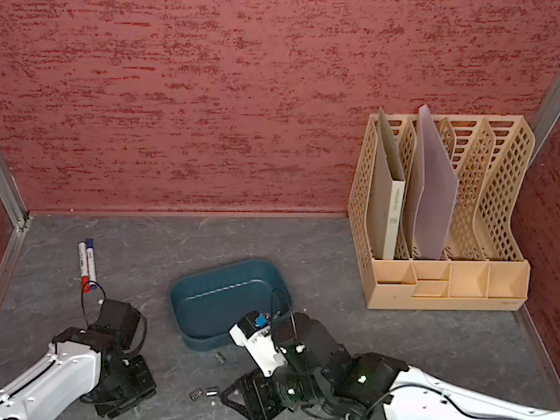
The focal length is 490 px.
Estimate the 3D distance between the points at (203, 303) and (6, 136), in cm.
57.7
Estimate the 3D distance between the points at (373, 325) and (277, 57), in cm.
57.4
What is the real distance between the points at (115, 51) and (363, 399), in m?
0.771
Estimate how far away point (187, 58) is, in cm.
94.4
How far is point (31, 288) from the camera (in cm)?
109.9
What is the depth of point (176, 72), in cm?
96.6
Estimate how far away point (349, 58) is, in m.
0.948
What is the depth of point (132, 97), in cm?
101.4
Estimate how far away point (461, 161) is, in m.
1.130
